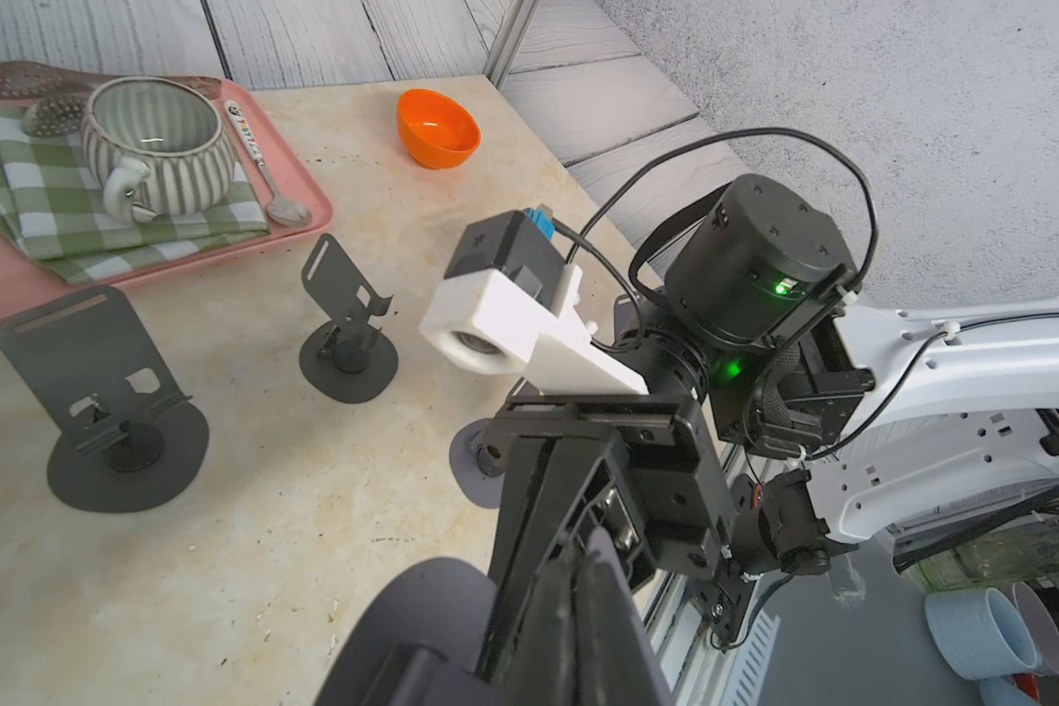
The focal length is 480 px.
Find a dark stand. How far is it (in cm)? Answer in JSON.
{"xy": [67, 328], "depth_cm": 27.4}
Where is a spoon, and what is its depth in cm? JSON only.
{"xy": [286, 212], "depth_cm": 49.0}
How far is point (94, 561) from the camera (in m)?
0.304
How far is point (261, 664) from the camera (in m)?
0.318
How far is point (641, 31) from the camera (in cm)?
72.6
